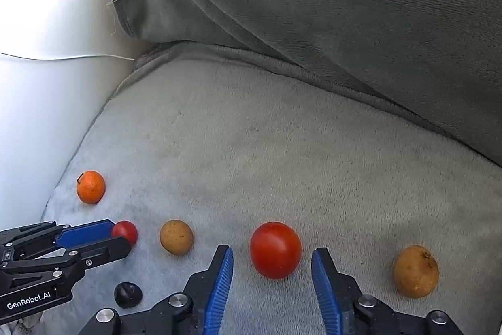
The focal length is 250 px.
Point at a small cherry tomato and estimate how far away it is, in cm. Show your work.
Location: (275, 246)
Endpoints: (275, 221), (275, 278)
Apparent span = 278 - 221 = 57 px
Physical span: about 3.3 cm
Distance = focal length * physical span / apparent span = 250 * 3.3 / 57 = 14.5 cm
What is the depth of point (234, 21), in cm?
18.8
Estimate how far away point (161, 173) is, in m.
0.21
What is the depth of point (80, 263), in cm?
13.0
